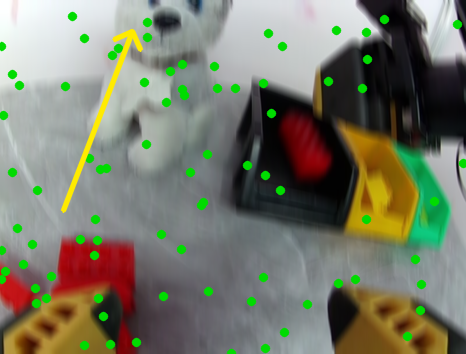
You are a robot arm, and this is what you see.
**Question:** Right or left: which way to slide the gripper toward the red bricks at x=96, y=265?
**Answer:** Left.

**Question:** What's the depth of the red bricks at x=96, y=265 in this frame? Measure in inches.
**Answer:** Around 6.2 in.

